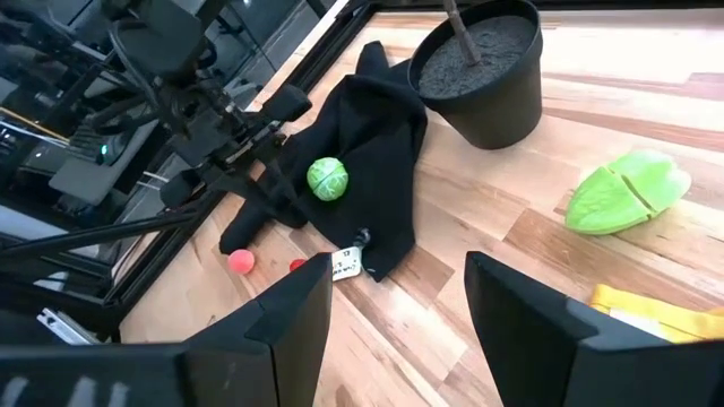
- How wide is the lime-green ball at pixel <326, 178>, so I know how far to open the claw (centimetres)? Don't use digits.
- five centimetres
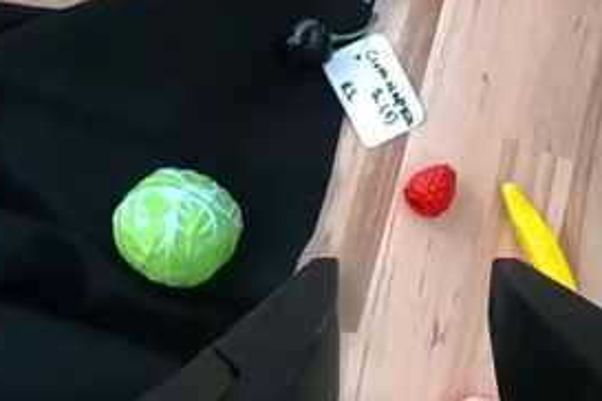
- How wide is the lime-green cabbage ball at pixel <175, 228>, so I know how far to open the claw (centimetres)? Don't use digits.
- five centimetres
